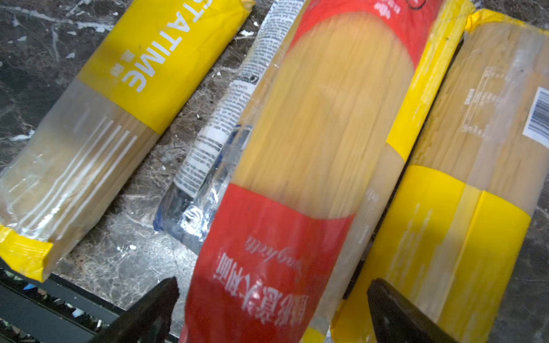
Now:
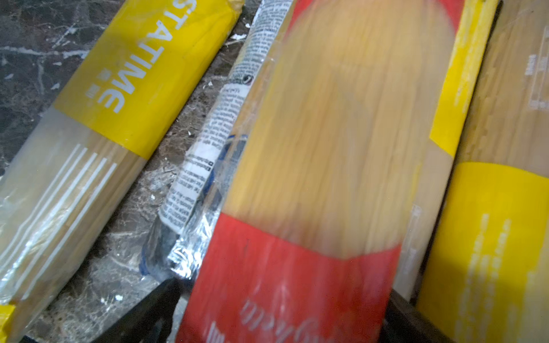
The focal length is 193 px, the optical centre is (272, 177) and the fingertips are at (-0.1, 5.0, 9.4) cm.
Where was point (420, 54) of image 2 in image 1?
[384, 84]
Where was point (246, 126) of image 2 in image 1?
[250, 118]
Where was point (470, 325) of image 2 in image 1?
[395, 276]
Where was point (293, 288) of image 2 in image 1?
[280, 231]
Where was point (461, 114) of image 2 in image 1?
[416, 128]
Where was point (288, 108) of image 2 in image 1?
[286, 112]
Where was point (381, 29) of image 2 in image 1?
[358, 63]
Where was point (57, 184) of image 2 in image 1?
[87, 148]
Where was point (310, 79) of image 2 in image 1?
[303, 92]
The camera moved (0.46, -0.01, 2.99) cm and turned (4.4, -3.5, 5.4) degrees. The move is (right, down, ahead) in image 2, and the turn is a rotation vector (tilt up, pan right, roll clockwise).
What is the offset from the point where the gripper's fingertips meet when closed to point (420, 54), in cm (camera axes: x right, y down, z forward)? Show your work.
Same point in image 1: (384, 84)
Lens distortion: small
Without the rotation = (384, 84) rotated by (-4.4, 3.5, -5.4) degrees = (387, 88)
Disparity in y = 88 - 54 = 34 px
Pixels from centre = 88 - 177 = -89 px
Depth = (focal length × move down - pixels from centre × move ahead) / disparity = (193 × (-0.01) - (-89) × 2.99) / 34 = (-1.93 - (-266.11)) / 34 = 264.18 / 34 = 7.8 cm
Right of the camera ≈ 6.0 cm
Down from the camera ≈ -4.6 cm
From the fingertips = (right, down, depth) - fingertips = (6.0, -4.6, 7.8) - (-0.1, 5.0, 9.4) = (6.1, -9.6, -1.6) cm
Would closing now pinch that exact spot? no
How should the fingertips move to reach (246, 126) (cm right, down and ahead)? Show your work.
Same point in image 1: (250, 118)
Lens distortion: small
Without the rotation = (250, 118) rotated by (-4.4, 3.5, -5.4) degrees = (258, 136)
Disparity in x = 258 - 246 = 12 px
Pixels from centre = 258 - 272 = -14 px
Depth = (focal length × move right - pixels from centre × move ahead) / disparity = (193 × 0.46 - (-14) × 2.99) / 12 = (88.78 - (-41.86)) / 12 = 130.64 / 12 = 10.9 cm
Right of the camera ≈ -1.5 cm
Down from the camera ≈ -2.7 cm
From the fingertips = (right, down, depth) - fingertips = (-1.5, -2.7, 10.9) - (-0.1, 5.0, 9.4) = (-1.4, -7.7, 1.5) cm
Would closing now pinch that exact spot? no
